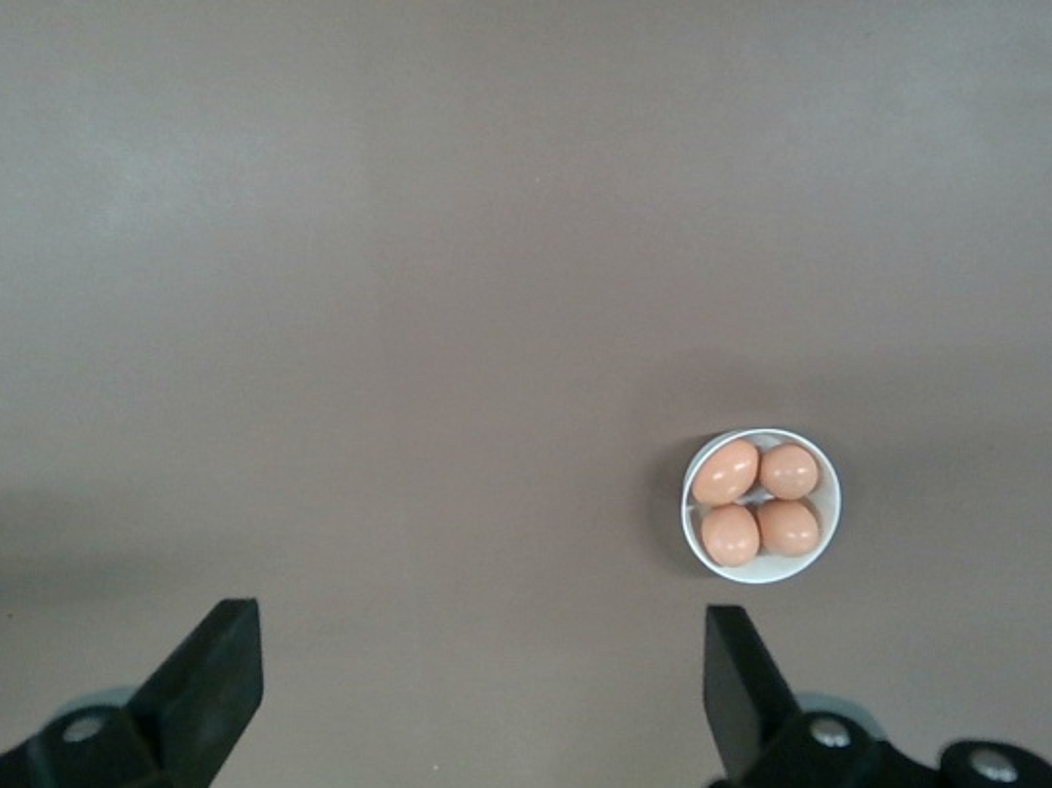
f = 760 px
Input: Would recording the width of the bowl @ column 766, row 568 in place of the width of the top egg @ column 727, row 471 underestimate or overestimate the true width of the top egg @ column 727, row 471?
Output: overestimate
Input: If this photo were rotated 180 degrees, would the bowl @ column 766, row 568 end up right of centre?
Output: no
